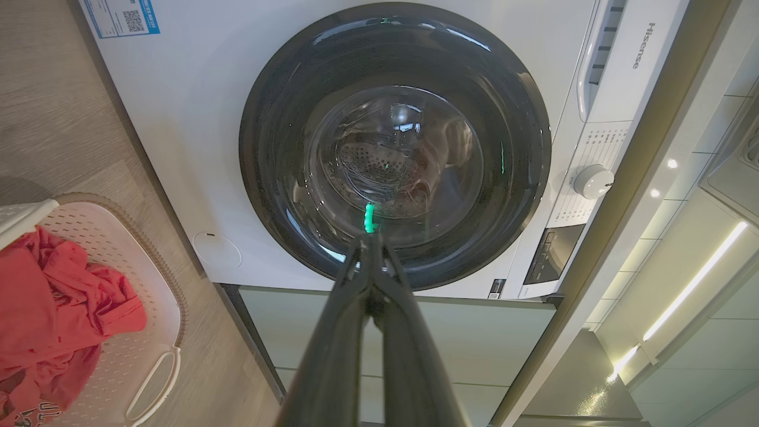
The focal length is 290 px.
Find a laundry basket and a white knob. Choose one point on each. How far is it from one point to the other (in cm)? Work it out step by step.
Laundry basket: pixel (80, 217), depth ≈ 34.8 cm
White knob: pixel (594, 181), depth ≈ 42.4 cm
Difference across the image ≈ 69.9 cm
Depth difference = 42.4 - 34.8 = 7.6 cm
Total distance = √(difference across the image² + depth difference²) = √(69.9² + 7.6²) = 70.3 cm
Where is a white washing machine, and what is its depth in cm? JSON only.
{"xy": [439, 113], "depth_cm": 42.3}
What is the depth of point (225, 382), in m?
0.825
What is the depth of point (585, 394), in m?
1.216
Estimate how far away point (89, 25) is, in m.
0.400
